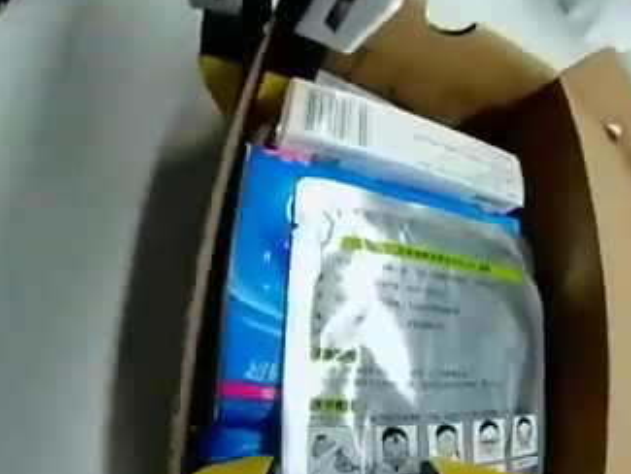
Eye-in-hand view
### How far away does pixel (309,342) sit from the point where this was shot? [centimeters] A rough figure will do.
That's 13cm.

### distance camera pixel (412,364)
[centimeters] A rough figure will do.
About 14cm.

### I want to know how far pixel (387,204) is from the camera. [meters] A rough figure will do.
It's roughly 0.16m from the lens.

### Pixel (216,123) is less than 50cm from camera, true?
Yes.

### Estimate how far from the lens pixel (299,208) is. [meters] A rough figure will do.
The camera is 0.15m from pixel (299,208).

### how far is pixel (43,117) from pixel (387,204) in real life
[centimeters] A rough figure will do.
~19cm

